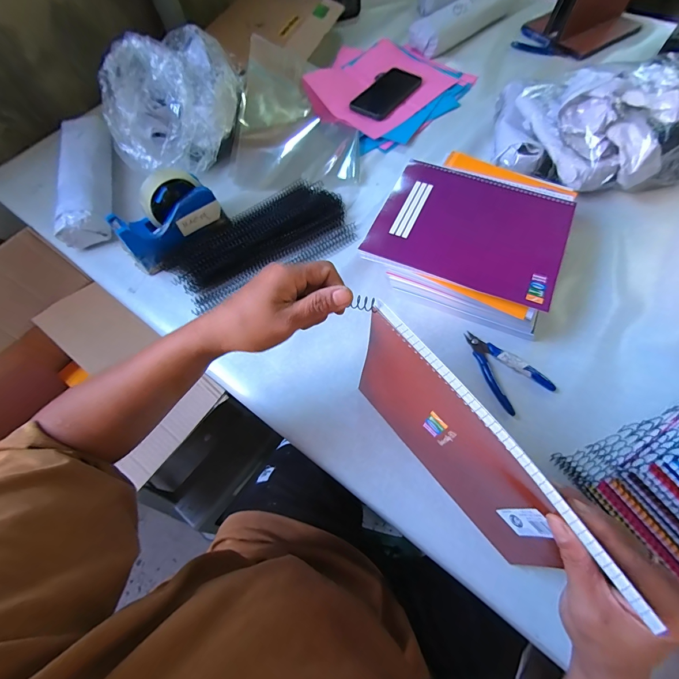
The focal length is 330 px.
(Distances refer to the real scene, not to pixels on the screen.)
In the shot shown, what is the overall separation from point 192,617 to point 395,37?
1.18 metres

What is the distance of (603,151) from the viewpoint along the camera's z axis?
0.51 metres

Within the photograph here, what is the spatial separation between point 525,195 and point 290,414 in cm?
45.5

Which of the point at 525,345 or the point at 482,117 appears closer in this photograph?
the point at 525,345

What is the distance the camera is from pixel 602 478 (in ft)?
1.09

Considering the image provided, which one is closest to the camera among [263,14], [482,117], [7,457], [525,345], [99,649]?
[99,649]

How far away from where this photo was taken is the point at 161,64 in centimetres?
45.1

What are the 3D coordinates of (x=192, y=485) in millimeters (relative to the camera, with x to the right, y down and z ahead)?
(-434, 429, 963)

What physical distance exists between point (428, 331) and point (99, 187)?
0.62 meters

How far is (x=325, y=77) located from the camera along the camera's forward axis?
69.2 centimetres

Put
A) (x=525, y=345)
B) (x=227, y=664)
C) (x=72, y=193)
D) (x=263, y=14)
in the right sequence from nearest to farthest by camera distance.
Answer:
(x=227, y=664) → (x=525, y=345) → (x=72, y=193) → (x=263, y=14)

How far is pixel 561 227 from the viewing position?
443 millimetres

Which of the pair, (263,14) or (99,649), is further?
(263,14)

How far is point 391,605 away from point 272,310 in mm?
409

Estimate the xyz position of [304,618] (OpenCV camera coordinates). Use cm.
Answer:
(-2.9, 22.9, 26.8)

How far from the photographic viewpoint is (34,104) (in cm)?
72.7

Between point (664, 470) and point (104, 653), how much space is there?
41.7 cm

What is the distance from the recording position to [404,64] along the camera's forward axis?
2.387 feet

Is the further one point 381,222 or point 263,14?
point 263,14

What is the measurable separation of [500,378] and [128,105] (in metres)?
0.71

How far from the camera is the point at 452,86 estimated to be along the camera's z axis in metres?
0.70

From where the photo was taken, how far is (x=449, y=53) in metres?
0.76

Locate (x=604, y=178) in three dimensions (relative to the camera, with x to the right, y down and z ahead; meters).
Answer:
(0.412, -0.249, 0.508)
